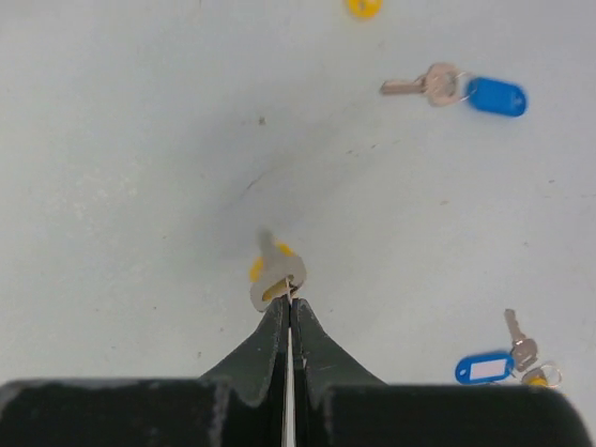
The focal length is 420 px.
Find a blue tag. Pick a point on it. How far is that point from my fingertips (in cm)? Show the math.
Where the fingertips would meet: pixel (290, 306), depth ≈ 14.9 cm
Blue tag: pixel (489, 95), depth ≈ 26.6 cm
Ahead = object depth − fingertip depth = 26.6 − 14.9 = 11.7 cm
Right of the fingertips ≈ 12.7 cm
Down from the fingertips ≈ -12.2 cm
Distance = √(ahead² + right² + down²) = √(11.7² + 12.7² + (-12.2)²) = 21.1 cm
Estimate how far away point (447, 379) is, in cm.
31.1
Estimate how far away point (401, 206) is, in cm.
27.4
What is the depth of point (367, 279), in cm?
27.8
